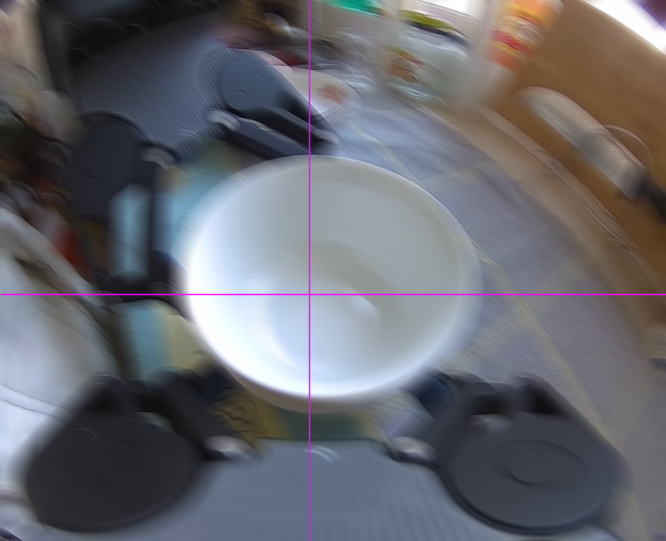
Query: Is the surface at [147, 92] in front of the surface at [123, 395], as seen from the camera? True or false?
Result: False
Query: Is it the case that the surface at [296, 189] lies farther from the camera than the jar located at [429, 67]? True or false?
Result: False
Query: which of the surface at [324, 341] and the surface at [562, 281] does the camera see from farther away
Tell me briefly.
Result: The surface at [562, 281], I'd say.
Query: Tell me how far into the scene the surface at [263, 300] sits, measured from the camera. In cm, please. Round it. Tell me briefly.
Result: Around 14 centimeters.
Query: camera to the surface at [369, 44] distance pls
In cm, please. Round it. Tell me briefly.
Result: Around 33 centimeters.
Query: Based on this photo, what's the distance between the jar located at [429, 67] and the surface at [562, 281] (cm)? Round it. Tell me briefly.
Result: Estimated: 36 centimeters.
